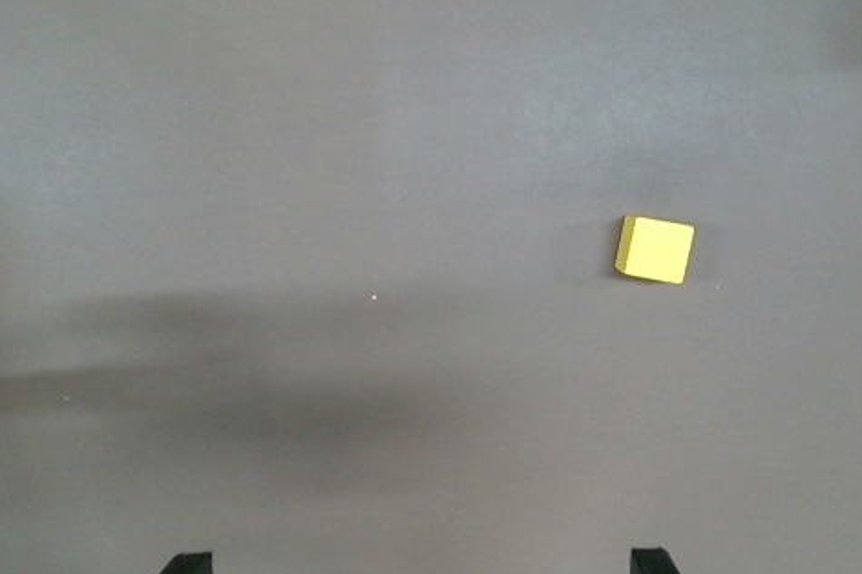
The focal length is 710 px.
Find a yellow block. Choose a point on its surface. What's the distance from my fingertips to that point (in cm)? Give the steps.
Where the fingertips would meet: pixel (423, 564), depth ≈ 16.4 cm
Yellow block: pixel (654, 247), depth ≈ 58.8 cm
Forward = object depth − fingertip depth = 58.8 − 16.4 = 42.4 cm
Right of the fingertips ≈ 16.4 cm
Down from the fingertips ≈ -10.9 cm
Distance = √(forward² + right² + down²) = √(42.4² + 16.4² + (-10.9)²) = 46.7 cm
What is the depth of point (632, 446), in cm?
66.6
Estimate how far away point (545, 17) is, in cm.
60.3
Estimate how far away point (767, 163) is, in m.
0.618
